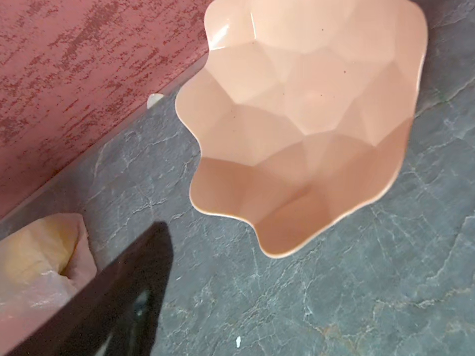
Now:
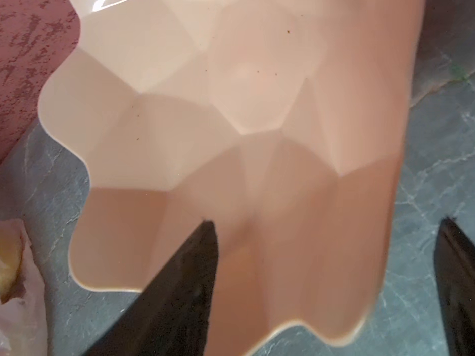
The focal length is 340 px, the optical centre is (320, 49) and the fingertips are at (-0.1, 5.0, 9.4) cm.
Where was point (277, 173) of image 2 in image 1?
[330, 154]
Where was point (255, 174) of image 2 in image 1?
[314, 158]
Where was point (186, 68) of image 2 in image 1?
[270, 91]
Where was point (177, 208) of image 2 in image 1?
[259, 176]
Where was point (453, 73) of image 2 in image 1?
[440, 98]
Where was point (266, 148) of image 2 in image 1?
[323, 142]
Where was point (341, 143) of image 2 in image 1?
[376, 130]
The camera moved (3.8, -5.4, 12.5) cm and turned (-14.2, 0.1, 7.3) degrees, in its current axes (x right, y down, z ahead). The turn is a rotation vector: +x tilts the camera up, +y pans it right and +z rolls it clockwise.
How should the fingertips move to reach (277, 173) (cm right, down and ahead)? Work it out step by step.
Same point in image 1: (330, 154)
Lens distortion: small
Without the rotation = (330, 154) rotated by (14.2, -0.1, -7.3) degrees = (336, 65)
Shift in y = 65 - 173 = -108 px
Pixels from centre = 65 - 49 = 16 px
Depth = (focal length * move down - pixels from centre * move ahead) / shift = (340 * (-5.4) - 16 * 12.5) / (-108) = (-1836 - 200) / (-108) = -2036 / (-108) = 18.9 cm
Right of the camera ~ -2.4 cm
Down from the camera ~ 6.5 cm
Offset = (right, down, depth) - fingertips = (-2.4, 6.5, 18.9) - (-0.1, 5.0, 9.4) = (-2.3, 1.5, 9.5) cm
Between the fingers? no
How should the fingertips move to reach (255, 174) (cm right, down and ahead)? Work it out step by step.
Same point in image 1: (314, 158)
Lens distortion: small
Without the rotation = (314, 158) rotated by (14.2, -0.1, -7.3) degrees = (322, 70)
Shift in y = 70 - 174 = -104 px
Pixels from centre = 70 - 49 = 21 px
Depth = (focal length * move down - pixels from centre * move ahead) / shift = (340 * (-5.4) - 21 * 12.5) / (-104) = (-1836 - 262.5) / (-104) = -2098.5 / (-104) = 20.2 cm
Right of the camera ~ -3.9 cm
Down from the camera ~ 7.0 cm
Offset = (right, down, depth) - fingertips = (-3.9, 7.0, 20.2) - (-0.1, 5.0, 9.4) = (-3.8, 2.0, 10.8) cm
Between the fingers? no
